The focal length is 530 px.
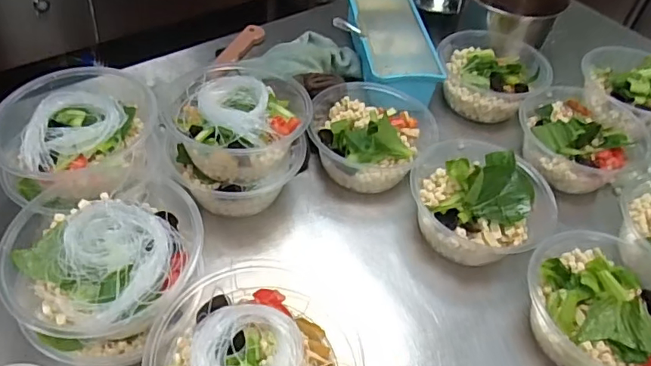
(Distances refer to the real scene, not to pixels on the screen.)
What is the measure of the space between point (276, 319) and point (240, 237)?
0.227m

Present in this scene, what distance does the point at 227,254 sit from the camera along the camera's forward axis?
24.26 inches

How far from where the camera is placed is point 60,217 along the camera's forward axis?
487 mm

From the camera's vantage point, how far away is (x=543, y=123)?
0.746 meters

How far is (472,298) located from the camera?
60.9 cm

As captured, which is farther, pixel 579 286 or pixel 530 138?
pixel 530 138

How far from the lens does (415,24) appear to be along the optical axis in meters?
0.865

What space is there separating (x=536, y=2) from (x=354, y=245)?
591 millimetres

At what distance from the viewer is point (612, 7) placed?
1.816 metres

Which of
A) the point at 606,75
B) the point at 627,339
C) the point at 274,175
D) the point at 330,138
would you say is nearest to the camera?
the point at 627,339

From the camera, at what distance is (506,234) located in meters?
0.605

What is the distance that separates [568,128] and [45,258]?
0.645m

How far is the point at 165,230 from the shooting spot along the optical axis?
46.7 centimetres

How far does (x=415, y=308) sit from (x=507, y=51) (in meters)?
0.512

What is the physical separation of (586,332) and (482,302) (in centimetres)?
10.7

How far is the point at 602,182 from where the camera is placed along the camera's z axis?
0.724 metres

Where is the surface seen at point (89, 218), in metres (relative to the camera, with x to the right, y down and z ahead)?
(-0.210, 0.031, 0.468)

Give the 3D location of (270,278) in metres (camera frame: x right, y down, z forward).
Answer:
(-0.061, 0.106, 0.590)

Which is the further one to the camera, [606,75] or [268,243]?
[606,75]

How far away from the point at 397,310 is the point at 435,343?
51 mm

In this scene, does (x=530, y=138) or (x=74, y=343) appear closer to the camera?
(x=74, y=343)

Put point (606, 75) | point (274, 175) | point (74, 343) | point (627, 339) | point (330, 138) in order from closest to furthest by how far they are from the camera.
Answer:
point (74, 343)
point (627, 339)
point (274, 175)
point (330, 138)
point (606, 75)

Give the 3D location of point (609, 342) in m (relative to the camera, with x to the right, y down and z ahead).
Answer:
(0.278, 0.156, 0.535)
